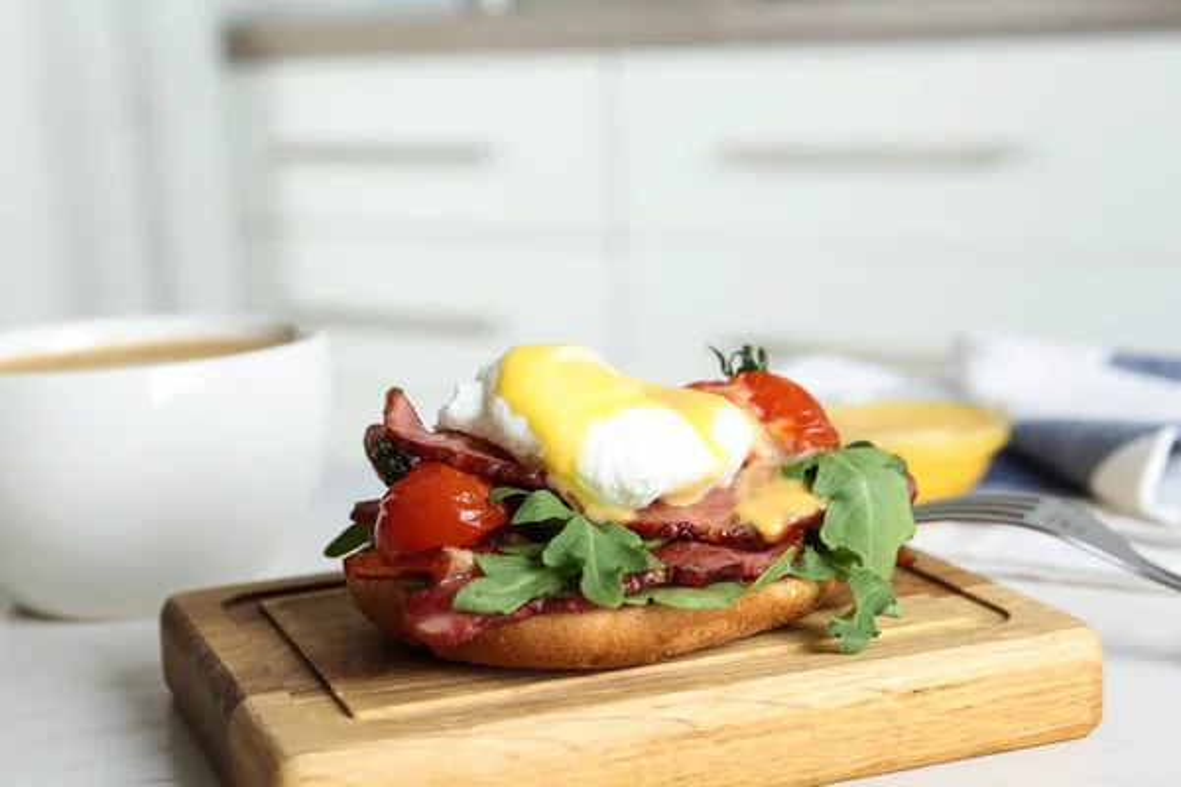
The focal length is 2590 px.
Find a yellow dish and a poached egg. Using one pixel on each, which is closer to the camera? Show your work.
Yellow dish: at (930, 439), depth ≈ 73.1 cm
Poached egg: at (601, 427), depth ≈ 53.9 cm
Comparison: 53.9 < 73.1
Answer: poached egg
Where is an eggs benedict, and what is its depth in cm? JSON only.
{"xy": [621, 514], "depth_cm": 54.2}
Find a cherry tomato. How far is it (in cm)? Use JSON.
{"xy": [780, 410], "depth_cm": 57.9}
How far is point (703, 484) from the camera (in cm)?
55.0
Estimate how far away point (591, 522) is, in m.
0.540
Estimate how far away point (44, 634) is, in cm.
65.6
